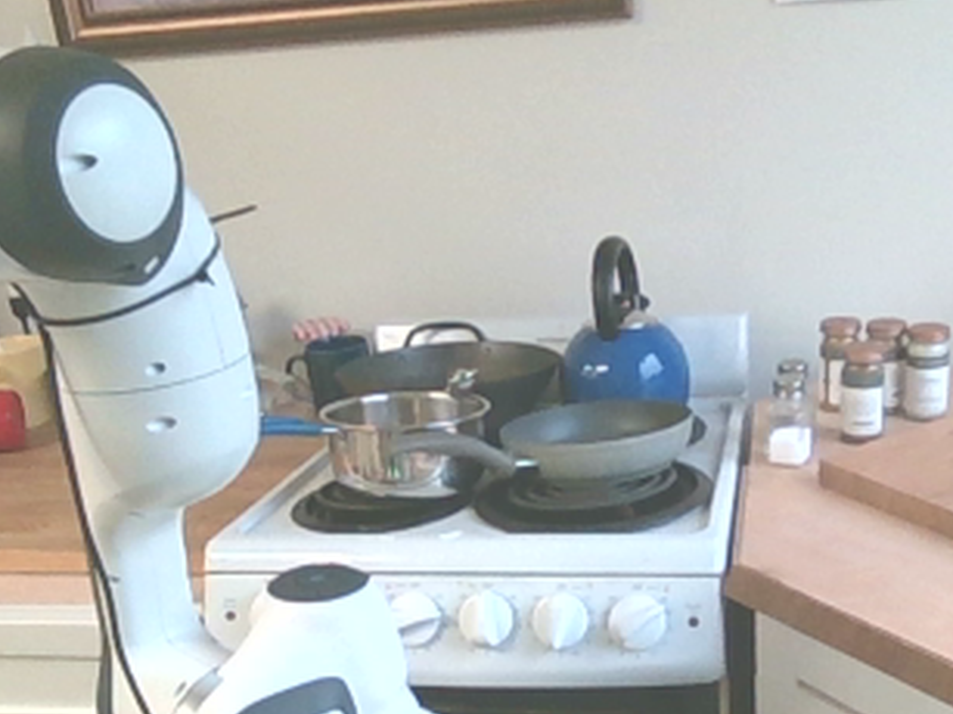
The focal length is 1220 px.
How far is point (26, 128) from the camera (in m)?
0.503
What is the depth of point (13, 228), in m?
0.518
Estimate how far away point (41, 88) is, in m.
0.508
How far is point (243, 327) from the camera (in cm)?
68.1
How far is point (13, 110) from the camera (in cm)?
50.2
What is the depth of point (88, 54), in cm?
52.8
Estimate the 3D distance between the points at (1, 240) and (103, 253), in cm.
4.1
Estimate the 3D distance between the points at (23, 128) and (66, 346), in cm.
16.9
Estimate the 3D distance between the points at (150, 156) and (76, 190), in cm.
4.0
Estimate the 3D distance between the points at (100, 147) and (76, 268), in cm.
5.5
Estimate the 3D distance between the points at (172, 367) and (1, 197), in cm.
15.2
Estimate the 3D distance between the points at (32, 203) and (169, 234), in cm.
7.5
